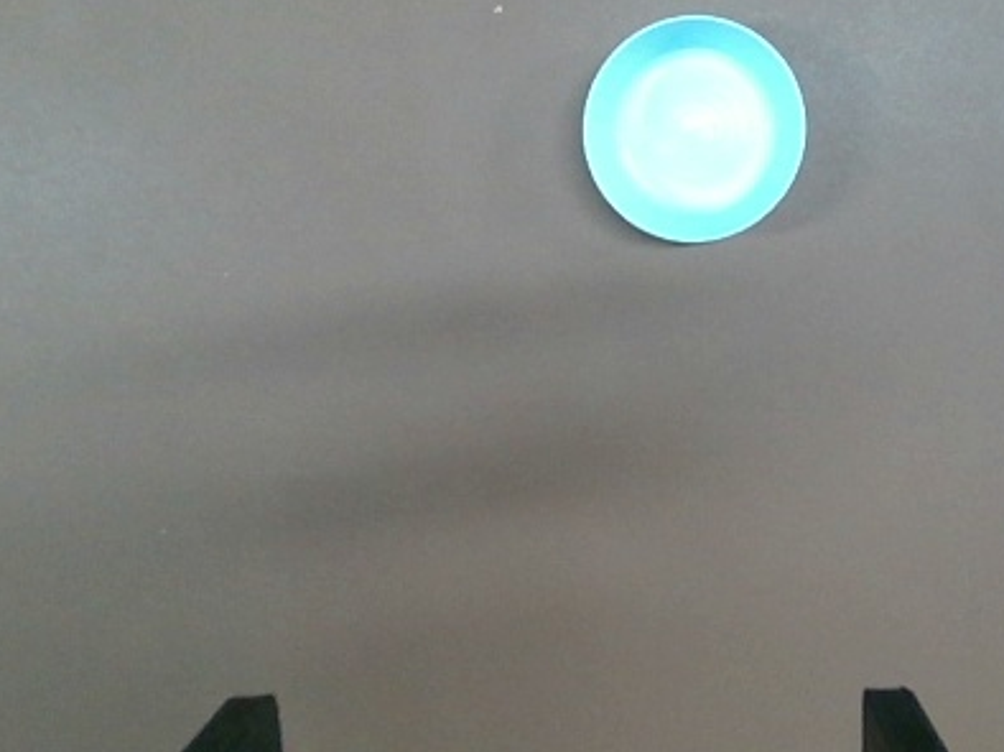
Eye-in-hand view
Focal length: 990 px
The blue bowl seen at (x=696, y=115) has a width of 12.4 cm.
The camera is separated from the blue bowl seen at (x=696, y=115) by 56.8 cm.
